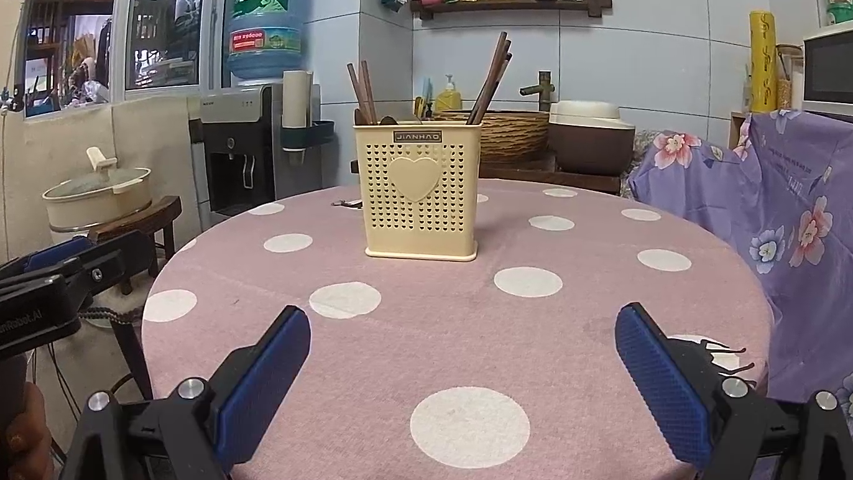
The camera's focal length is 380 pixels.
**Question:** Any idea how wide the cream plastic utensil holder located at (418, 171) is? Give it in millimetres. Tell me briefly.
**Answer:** 131mm, roughly.

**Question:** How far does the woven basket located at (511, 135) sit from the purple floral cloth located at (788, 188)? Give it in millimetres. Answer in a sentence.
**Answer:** My estimate is 795mm.

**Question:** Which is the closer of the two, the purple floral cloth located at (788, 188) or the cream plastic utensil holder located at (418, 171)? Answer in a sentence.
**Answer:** The cream plastic utensil holder is closest.

